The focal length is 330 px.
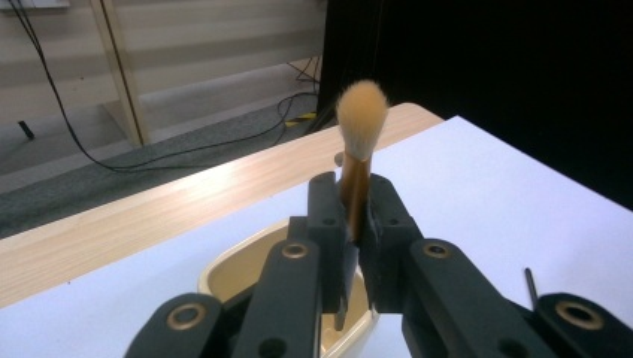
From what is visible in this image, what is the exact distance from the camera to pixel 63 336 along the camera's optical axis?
241 mm

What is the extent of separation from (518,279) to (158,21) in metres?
1.34

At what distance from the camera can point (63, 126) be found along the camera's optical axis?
1450 millimetres

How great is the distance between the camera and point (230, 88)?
181.6cm

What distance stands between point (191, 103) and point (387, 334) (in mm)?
1638

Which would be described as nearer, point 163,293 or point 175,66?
point 163,293

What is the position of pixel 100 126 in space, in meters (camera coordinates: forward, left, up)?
(1.483, 0.998, 0.245)

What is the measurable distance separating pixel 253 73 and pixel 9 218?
1334mm

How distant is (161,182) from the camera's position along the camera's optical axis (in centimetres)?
129.8

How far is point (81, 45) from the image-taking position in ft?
3.44

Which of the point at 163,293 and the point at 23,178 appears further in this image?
the point at 23,178

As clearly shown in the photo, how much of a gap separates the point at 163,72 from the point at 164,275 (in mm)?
1225

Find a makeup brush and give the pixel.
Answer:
(359,160)

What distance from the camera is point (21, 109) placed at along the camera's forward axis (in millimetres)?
1029

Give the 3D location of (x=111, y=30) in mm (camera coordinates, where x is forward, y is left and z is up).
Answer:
(1090, 699, 505)

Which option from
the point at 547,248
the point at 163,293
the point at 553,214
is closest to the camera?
the point at 163,293

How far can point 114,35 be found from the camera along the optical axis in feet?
3.62

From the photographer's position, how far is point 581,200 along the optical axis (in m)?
0.45
